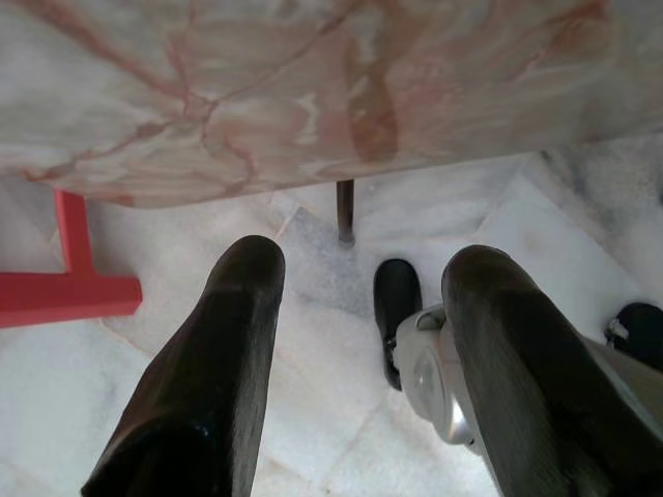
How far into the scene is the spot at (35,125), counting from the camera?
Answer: About 190 millimetres
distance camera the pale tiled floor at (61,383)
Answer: About 704 millimetres
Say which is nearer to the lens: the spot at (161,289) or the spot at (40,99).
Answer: The spot at (40,99)
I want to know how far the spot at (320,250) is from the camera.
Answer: About 660 millimetres
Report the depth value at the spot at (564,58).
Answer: About 193 millimetres
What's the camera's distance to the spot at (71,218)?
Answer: About 574 millimetres
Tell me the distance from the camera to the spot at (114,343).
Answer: About 693 millimetres
